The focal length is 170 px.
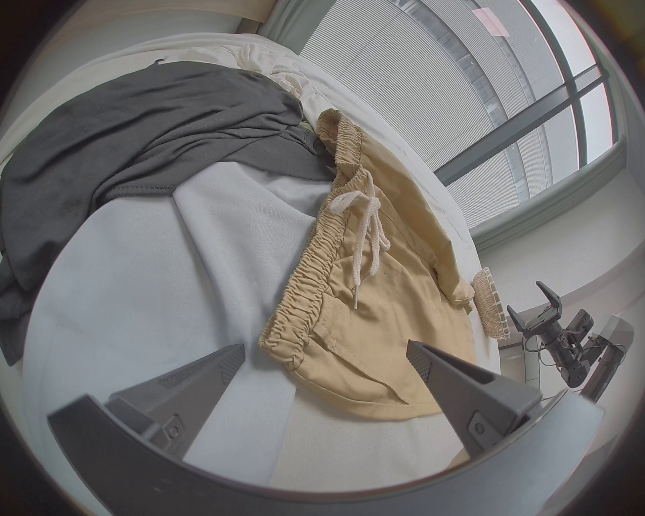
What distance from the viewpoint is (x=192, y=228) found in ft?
0.267

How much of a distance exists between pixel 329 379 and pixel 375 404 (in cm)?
6.4

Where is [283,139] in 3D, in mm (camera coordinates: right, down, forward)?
(-39, -119, 152)

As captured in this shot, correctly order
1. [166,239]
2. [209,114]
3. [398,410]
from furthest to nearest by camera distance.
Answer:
[398,410]
[209,114]
[166,239]

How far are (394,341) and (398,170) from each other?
0.198 metres

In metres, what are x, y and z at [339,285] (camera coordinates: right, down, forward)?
(0.015, 0.023, 0.143)

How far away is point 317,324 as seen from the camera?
0.120 metres

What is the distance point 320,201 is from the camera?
6.34 inches

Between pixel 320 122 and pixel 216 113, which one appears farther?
pixel 320 122

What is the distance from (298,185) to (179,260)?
0.112 meters

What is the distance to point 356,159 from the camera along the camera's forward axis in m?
0.172

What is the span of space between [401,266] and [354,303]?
88mm

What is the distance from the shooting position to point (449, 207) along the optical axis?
0.771 m

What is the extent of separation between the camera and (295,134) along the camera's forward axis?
163 millimetres

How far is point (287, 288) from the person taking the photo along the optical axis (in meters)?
0.114

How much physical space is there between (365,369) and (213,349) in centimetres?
11.5

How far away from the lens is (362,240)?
0.150 meters

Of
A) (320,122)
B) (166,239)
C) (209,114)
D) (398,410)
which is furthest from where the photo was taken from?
(320,122)

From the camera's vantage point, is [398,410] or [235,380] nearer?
[235,380]

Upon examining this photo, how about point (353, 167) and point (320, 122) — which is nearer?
point (353, 167)

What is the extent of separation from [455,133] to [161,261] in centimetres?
161.8

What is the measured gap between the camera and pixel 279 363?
0.334 ft

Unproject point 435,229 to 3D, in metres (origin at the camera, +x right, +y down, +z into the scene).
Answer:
(0.165, -0.041, 0.223)
